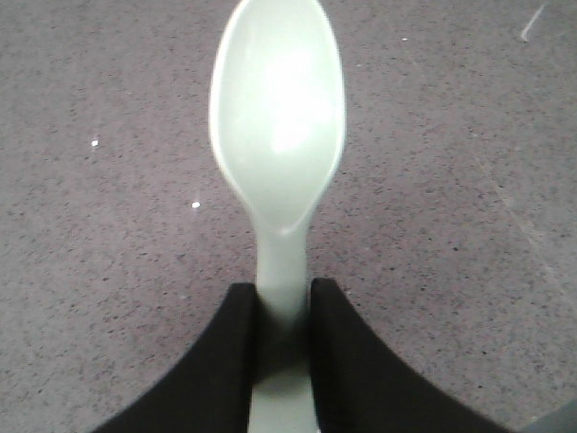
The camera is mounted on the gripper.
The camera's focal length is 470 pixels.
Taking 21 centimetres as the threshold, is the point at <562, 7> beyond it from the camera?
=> Yes.
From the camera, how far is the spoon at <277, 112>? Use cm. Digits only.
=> 10.6
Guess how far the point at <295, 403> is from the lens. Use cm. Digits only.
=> 11.3
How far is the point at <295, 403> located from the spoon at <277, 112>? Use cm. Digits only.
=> 6.8
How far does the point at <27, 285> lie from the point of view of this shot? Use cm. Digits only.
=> 38.7
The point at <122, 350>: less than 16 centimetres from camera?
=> No.
